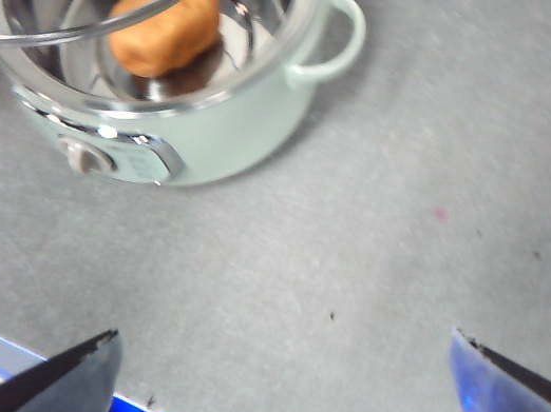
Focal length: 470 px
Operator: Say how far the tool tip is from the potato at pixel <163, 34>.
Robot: 301 mm from the fingertips.
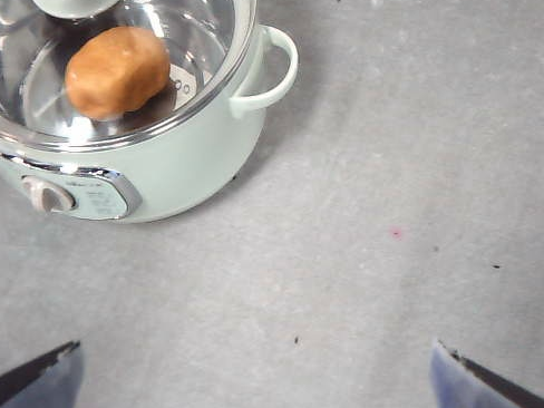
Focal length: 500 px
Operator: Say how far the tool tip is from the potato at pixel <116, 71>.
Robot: 341 mm from the fingertips.
